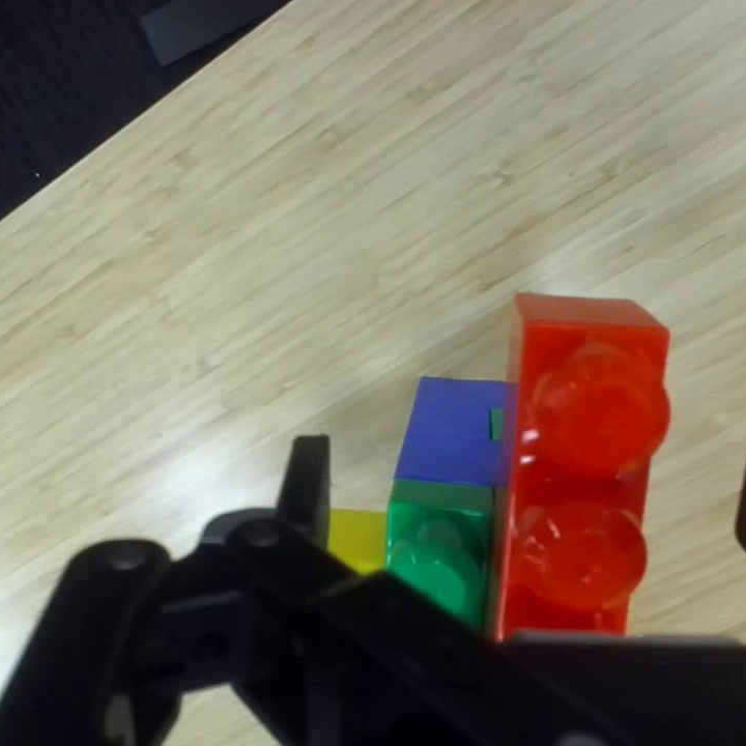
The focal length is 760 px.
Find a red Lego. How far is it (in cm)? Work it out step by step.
Position in the image: (584, 428)
Opposite edges: (510, 466), (647, 477)
Span in pixels = √((647 − 510)² + (477 − 466)²) = 137 px
True span ≈ 3.1 cm
Distance from the camera = focal length × true span ÷ span in pixels = 760 × 3.1 ÷ 137 = 17.2 cm
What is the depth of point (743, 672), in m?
0.092
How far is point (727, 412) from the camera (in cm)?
33.5
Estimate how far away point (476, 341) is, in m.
0.334
